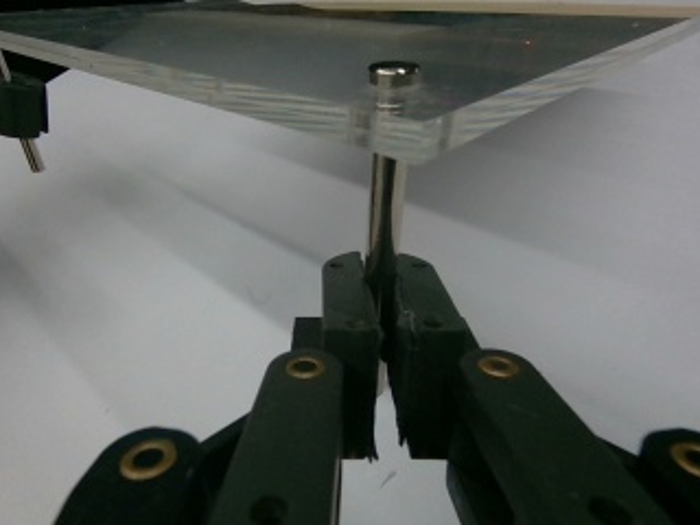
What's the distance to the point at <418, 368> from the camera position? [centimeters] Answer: 7.3 cm
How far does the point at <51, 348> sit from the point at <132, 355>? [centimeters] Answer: 5.1 cm
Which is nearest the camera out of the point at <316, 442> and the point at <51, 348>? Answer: the point at <316, 442>
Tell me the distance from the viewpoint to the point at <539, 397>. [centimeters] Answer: 6.4 cm
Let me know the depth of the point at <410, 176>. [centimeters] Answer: 25.0 cm
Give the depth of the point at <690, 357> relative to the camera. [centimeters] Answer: 15.7 cm
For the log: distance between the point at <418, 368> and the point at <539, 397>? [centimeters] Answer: 1.7 cm
